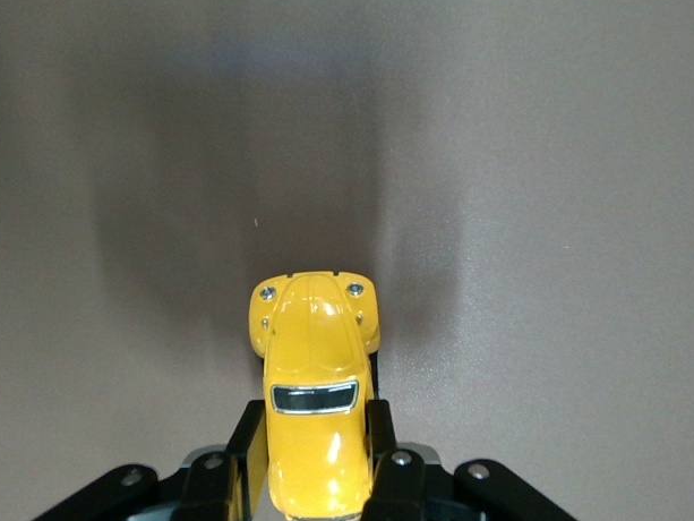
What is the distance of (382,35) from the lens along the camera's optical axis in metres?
0.149

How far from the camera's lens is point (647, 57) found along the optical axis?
146mm

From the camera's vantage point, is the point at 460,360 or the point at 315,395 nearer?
the point at 315,395

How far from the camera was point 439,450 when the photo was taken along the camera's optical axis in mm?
181

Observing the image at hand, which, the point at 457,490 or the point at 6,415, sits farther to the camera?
the point at 6,415

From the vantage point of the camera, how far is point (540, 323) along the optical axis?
165mm

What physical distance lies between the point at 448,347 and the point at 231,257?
0.090 metres

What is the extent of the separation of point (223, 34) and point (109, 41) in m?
0.042

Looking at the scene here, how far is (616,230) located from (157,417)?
0.194m

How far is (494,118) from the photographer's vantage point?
0.499 ft

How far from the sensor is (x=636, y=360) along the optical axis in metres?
0.166

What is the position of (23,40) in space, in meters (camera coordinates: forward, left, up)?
(0.156, 0.116, 0.079)

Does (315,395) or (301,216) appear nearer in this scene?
(315,395)

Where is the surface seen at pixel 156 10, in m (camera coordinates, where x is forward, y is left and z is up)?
(0.151, 0.066, 0.087)

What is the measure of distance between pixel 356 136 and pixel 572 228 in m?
0.085

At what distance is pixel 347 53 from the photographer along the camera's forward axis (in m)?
0.150

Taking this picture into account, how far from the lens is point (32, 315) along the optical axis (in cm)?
17.6

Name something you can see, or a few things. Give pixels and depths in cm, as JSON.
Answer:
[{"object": "yellow beetle car", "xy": [314, 395], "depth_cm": 13.5}]
